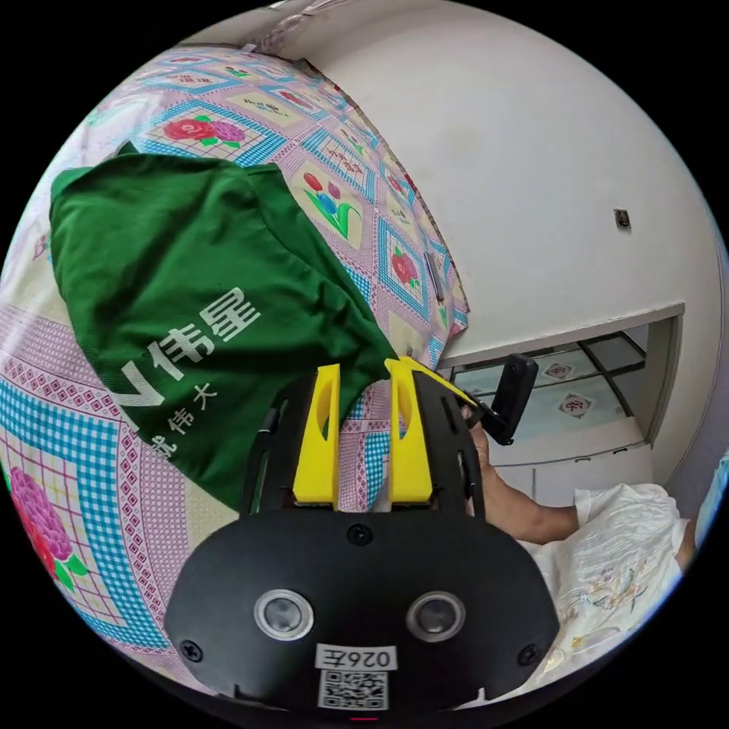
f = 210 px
So how far away from us is point (265, 374) in this picture?
(A) 37 centimetres
(B) 19 centimetres
-> (B) 19 centimetres
So how far away from us is point (337, 327) in this picture?
(A) 26 centimetres
(B) 60 centimetres
(C) 39 centimetres
-> (A) 26 centimetres
So how far away from us is point (527, 275) in this picture?
(A) 80 centimetres
(B) 46 centimetres
-> (A) 80 centimetres
So how far away from us is point (506, 229) in this picture?
(A) 41 centimetres
(B) 74 centimetres
-> (B) 74 centimetres
So how far away from us is point (213, 440) in this picture?
(A) 41 centimetres
(B) 14 centimetres
(C) 24 centimetres
-> (B) 14 centimetres
So how far away from us is point (229, 370) in this picture?
(A) 85 centimetres
(B) 16 centimetres
(C) 49 centimetres
(D) 28 centimetres
-> (B) 16 centimetres
Guess how far point (228, 373) is from the lens.
(A) 12 centimetres
(B) 16 centimetres
-> (B) 16 centimetres
